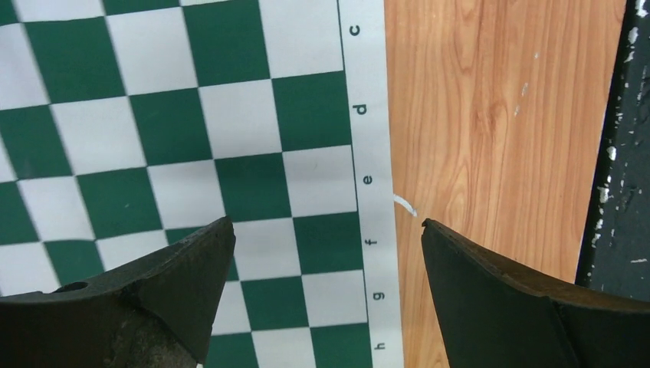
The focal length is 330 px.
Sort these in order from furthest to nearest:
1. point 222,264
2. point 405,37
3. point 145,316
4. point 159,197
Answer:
point 159,197
point 405,37
point 222,264
point 145,316

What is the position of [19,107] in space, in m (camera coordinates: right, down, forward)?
(-0.160, -0.041, 0.169)

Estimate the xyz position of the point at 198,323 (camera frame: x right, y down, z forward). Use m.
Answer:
(-0.044, 0.046, 0.110)

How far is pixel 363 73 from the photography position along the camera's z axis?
0.165 metres

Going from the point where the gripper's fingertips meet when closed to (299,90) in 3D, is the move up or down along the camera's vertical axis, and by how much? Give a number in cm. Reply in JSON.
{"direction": "up", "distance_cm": 6.6}

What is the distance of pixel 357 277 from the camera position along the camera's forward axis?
0.197 m

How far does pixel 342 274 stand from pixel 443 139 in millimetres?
96

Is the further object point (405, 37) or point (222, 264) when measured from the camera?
point (405, 37)

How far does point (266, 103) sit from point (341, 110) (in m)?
0.038

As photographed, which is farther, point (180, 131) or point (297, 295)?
point (297, 295)

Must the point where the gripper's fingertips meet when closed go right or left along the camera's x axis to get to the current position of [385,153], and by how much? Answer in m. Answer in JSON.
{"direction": "right", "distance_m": 0.031}

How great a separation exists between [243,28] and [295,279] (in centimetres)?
13.8

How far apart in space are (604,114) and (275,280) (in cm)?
20.1

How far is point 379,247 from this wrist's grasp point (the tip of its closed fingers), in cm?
5.4

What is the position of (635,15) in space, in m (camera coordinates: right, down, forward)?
(0.146, -0.082, 0.158)

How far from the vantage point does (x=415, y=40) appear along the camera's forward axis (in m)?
0.161

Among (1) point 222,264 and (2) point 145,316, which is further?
(1) point 222,264

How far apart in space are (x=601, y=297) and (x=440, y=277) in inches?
2.27

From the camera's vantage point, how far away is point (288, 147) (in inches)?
6.89

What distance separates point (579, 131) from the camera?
0.568 ft

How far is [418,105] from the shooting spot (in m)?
0.169

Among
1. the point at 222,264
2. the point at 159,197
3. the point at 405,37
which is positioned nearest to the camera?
the point at 222,264

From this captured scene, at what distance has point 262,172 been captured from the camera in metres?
0.179

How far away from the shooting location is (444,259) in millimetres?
122

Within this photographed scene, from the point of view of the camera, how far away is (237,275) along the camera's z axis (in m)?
0.196

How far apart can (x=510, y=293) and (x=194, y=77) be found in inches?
6.37

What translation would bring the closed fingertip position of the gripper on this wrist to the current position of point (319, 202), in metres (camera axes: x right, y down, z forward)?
(-0.005, -0.009, 0.034)
